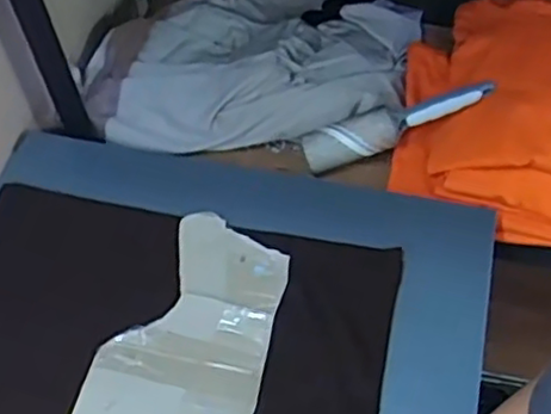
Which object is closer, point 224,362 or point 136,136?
point 224,362

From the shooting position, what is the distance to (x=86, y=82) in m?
0.945

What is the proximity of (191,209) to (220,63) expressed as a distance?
9.69 inches

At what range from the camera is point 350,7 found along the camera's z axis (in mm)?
987

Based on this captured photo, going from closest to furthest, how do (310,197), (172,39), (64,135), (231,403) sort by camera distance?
(231,403) → (310,197) → (64,135) → (172,39)

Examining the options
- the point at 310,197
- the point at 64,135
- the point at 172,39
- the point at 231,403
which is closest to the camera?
the point at 231,403

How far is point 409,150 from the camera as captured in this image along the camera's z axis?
0.865m

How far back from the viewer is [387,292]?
2.348 ft

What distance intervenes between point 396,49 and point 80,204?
0.428m

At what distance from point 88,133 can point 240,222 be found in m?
0.216

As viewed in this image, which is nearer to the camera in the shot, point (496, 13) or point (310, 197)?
point (310, 197)

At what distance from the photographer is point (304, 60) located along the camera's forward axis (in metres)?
0.930

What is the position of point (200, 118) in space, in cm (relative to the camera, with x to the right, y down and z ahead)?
(-8.4, -10.0, 89.6)

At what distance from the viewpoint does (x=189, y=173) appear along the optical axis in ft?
2.692

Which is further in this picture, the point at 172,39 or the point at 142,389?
the point at 172,39

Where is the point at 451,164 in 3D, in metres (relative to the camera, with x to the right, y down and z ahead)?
(0.191, -0.047, 0.821)

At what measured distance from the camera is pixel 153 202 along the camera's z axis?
79.1cm

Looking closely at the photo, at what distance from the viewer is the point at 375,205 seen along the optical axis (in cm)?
77.1

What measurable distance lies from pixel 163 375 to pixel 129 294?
0.156 meters

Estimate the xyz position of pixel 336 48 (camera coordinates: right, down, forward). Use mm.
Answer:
(75, -192, 940)

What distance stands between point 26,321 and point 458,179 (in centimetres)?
47.3

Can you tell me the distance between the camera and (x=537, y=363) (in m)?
1.194

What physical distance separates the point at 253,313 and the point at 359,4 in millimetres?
481
